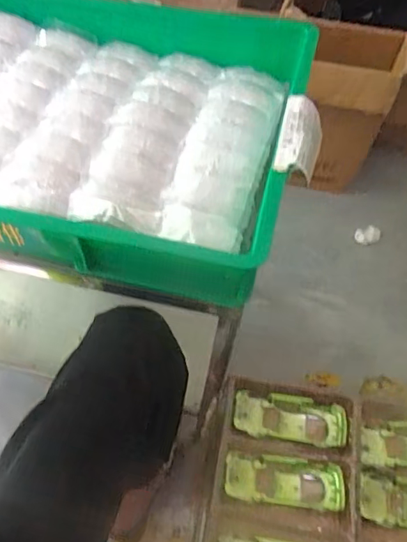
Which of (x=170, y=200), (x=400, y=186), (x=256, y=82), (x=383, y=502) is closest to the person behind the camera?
(x=170, y=200)

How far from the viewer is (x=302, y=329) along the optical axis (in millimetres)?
1031

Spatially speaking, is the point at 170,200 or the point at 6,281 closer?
the point at 170,200

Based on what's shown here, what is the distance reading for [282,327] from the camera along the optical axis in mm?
1037

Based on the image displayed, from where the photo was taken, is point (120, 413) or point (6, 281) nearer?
point (120, 413)

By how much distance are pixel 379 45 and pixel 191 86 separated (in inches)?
22.75

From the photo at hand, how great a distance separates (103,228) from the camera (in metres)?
0.44

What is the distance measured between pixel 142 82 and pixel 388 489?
558 mm

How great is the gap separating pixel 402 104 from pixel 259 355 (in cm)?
65.1

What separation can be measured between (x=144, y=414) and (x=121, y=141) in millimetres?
307

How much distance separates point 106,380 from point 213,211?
0.22 m

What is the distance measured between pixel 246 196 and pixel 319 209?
2.416ft

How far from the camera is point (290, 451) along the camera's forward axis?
1.863 feet

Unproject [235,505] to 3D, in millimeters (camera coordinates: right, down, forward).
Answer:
(37, 277, 547)

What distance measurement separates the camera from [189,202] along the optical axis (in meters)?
0.49

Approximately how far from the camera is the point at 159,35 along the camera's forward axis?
0.65m

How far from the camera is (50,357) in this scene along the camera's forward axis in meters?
0.78

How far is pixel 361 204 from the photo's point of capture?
1.22 m

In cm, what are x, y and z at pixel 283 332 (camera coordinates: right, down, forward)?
(16.0, 13.4, 102.7)

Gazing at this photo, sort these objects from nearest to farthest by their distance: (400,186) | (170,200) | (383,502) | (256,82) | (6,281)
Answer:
(170,200) < (383,502) < (256,82) < (6,281) < (400,186)

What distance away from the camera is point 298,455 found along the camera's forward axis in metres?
0.56

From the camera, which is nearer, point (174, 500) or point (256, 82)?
point (256, 82)

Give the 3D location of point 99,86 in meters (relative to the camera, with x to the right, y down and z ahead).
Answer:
(-0.128, -0.217, 0.592)
